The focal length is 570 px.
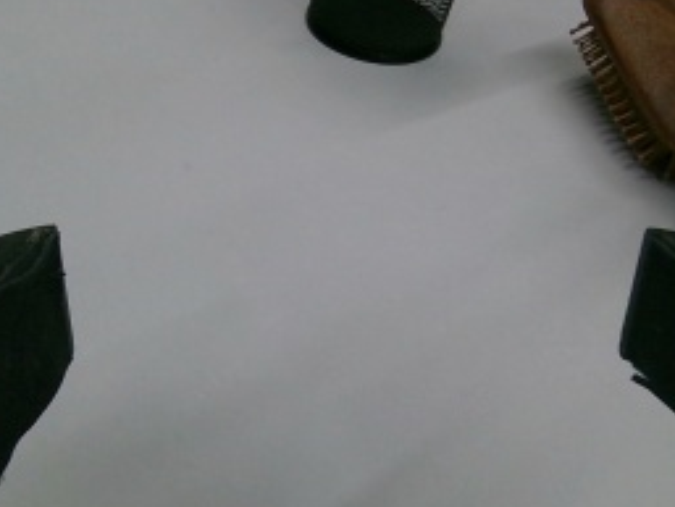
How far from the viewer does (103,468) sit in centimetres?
15.8

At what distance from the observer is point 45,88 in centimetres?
26.3

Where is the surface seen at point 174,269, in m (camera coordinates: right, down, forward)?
(-0.060, 0.006, 0.208)

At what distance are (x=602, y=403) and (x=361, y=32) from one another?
8.75 inches

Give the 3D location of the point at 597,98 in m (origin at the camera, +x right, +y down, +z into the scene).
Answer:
(0.150, -0.090, 0.335)

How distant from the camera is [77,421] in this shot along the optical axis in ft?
0.543

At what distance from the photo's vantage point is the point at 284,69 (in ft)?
0.999

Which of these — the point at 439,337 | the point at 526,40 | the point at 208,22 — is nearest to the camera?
the point at 439,337

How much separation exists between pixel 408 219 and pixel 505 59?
163mm

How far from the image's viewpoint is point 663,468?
0.189 m

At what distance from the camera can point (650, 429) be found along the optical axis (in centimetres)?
19.8

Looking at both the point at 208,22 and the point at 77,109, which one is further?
the point at 208,22

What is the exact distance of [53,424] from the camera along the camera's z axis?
16.4cm

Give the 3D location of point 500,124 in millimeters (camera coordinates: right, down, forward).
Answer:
(85, -68, 302)

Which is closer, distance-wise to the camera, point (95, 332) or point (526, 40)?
point (95, 332)

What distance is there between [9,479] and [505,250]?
194 millimetres

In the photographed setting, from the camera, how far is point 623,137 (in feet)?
1.023

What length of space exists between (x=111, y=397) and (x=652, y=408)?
0.596ft

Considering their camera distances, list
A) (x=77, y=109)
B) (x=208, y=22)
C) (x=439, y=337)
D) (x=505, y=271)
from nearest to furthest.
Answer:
(x=439, y=337) < (x=505, y=271) < (x=77, y=109) < (x=208, y=22)

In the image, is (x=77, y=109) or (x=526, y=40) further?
(x=526, y=40)

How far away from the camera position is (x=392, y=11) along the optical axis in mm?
309

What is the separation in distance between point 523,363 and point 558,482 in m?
0.041

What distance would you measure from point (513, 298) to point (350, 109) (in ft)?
0.418
